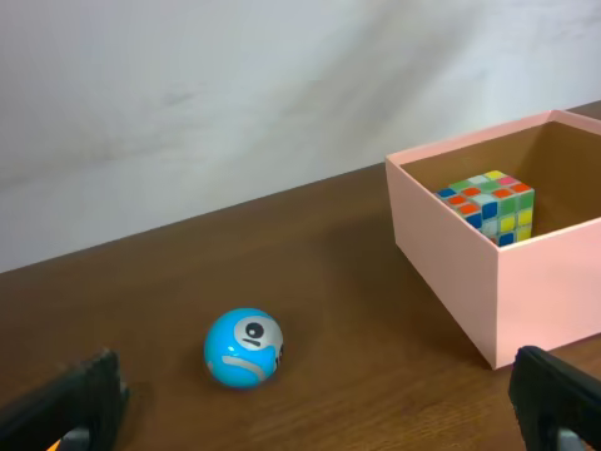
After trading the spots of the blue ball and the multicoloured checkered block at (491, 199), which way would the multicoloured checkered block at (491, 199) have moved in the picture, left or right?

left

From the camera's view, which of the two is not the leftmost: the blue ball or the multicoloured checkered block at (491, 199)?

the multicoloured checkered block

